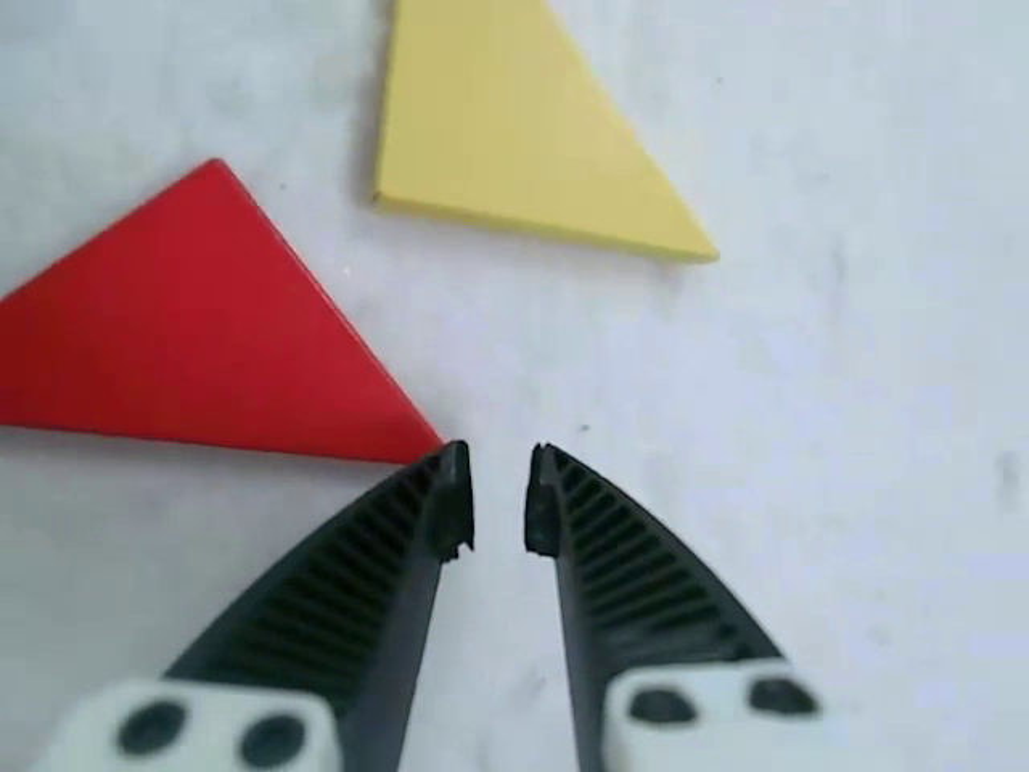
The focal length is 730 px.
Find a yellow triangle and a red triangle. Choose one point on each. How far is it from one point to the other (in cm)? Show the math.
Yellow triangle: at (505, 135), depth: about 13.8 cm
Red triangle: at (184, 328), depth: about 12.5 cm
Offset across the image: about 6.6 cm
Depth offset = 13.8 - 12.5 = 1.3 cm
Distance = sqrt(offset across the image^2 + depth offset^2) = sqrt(6.6^2 + 1.3^2) = 6.7 cm
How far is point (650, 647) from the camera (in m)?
0.087
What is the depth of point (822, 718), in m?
0.074
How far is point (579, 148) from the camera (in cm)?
14.1
